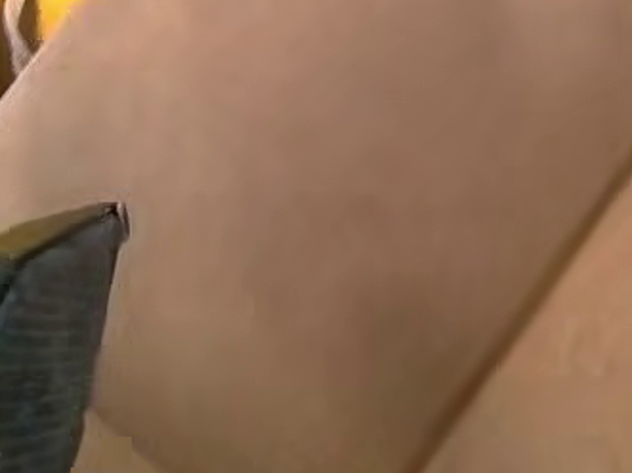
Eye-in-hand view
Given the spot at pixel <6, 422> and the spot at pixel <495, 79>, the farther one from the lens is the spot at pixel <495, 79>.
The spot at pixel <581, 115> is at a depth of 15.5 centimeters.
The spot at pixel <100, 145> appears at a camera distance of 13.9 centimeters.
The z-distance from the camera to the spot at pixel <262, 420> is 15.8 centimeters.
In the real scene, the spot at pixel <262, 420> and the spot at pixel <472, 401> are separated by 4.3 centimeters, point to point.
